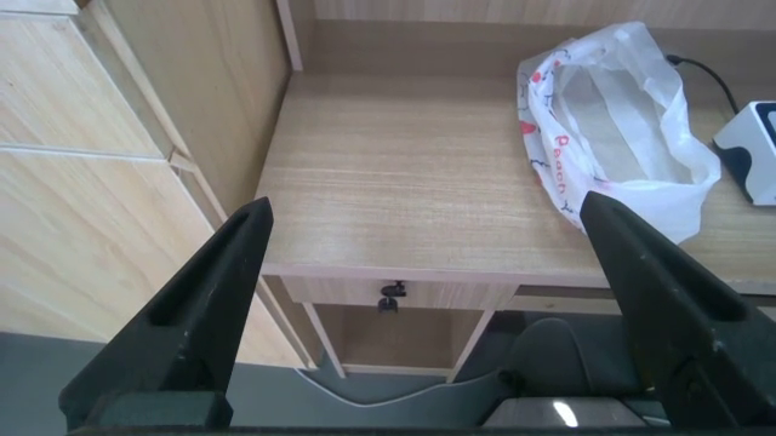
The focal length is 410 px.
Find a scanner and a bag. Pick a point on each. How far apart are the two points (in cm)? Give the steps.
Scanner: pixel (755, 144), depth ≈ 46.2 cm
Bag: pixel (606, 121), depth ≈ 54.3 cm
Offset across the image ≈ 13.6 cm
Depth offset = 54.3 − 46.2 = 8.1 cm
Distance = √(offset across the image² + depth offset²) = √(13.6² + 8.1²) = 15.8 cm
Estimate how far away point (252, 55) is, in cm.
48.8
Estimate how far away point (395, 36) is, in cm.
65.4
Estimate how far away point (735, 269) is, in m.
0.425
